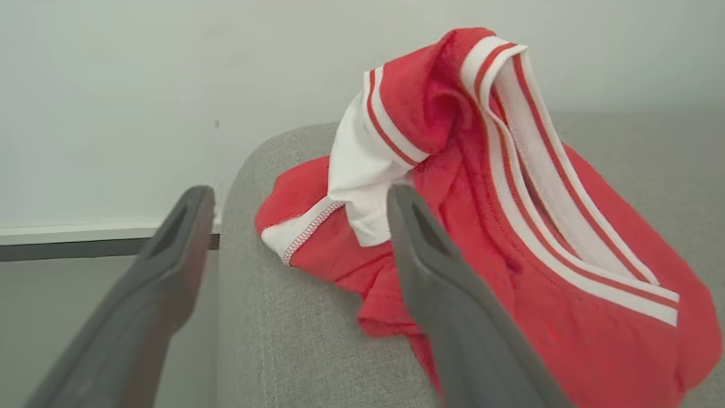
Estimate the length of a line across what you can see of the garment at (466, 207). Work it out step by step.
Real size ≈ 21.7 cm
Edges: (348, 106), (684, 393)
Size in pixels = √((684 − 348)² + (393 − 106)²) = 442 px
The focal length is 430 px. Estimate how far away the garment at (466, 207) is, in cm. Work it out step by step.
Depth = focal length × real size / size in pixels = 430 × 21.7 / 442 = 21.1 cm
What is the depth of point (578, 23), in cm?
53.9
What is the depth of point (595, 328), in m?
0.200
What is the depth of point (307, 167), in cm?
34.6
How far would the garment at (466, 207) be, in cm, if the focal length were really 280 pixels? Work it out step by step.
Depth = focal length × real size / size in pixels = 280 × 21.7 / 442 = 13.7 cm
